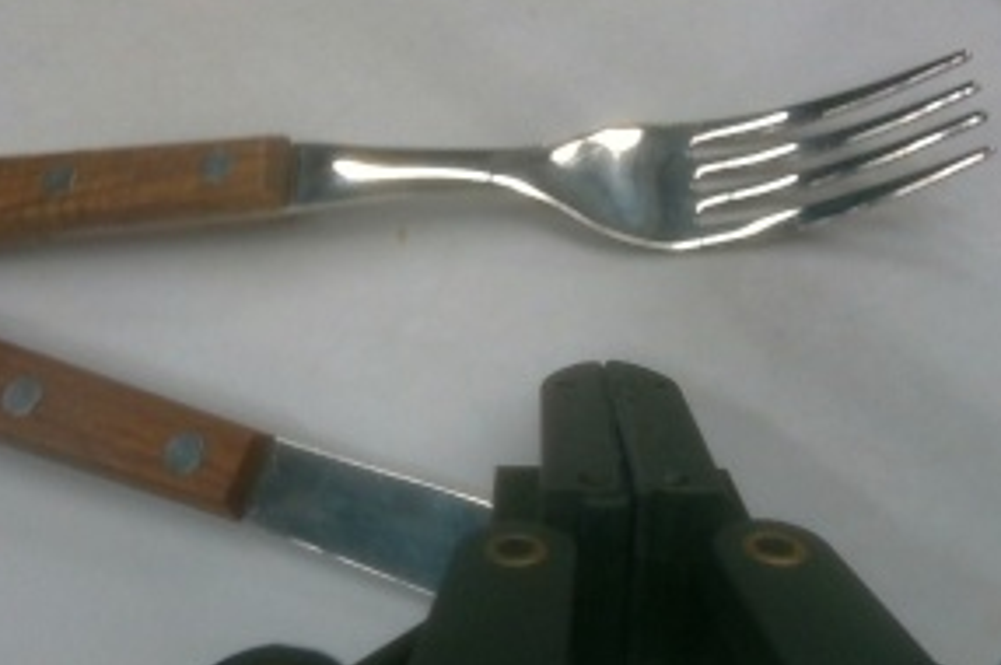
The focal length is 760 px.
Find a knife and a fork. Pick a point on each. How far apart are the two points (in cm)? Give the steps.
Knife: at (383, 519), depth ~ 11.0 cm
Fork: at (673, 187), depth ~ 12.6 cm
Offset in the image plane ~ 6.9 cm
Depth offset = 12.6 - 11.0 = 1.6 cm
Total distance = sqrt(offset in the image plane**2 + depth offset**2) = sqrt(6.9**2 + 1.6**2) = 7.1 cm
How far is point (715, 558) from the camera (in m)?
0.068
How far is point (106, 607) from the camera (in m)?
0.112
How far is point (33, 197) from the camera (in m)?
0.122
